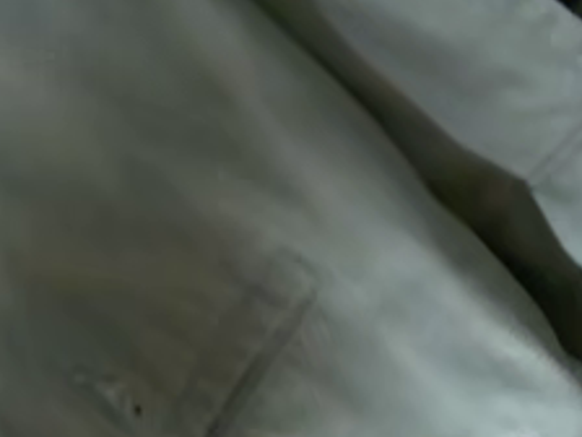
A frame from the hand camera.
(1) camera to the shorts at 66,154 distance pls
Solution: 21.6 cm
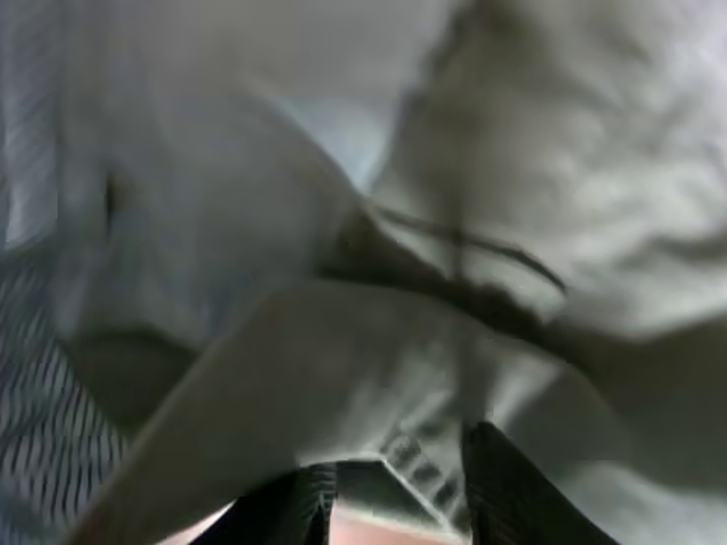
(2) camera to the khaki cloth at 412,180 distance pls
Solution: 10.5 cm
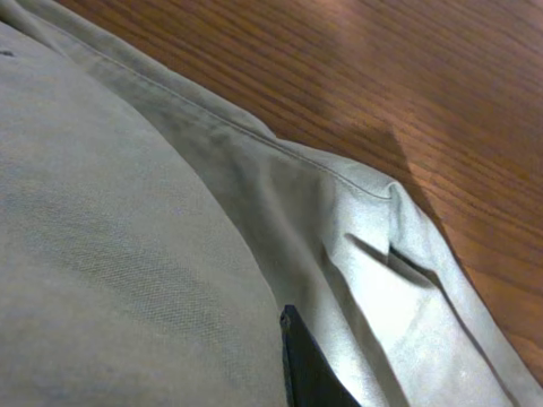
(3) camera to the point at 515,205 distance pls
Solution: 23.6 cm
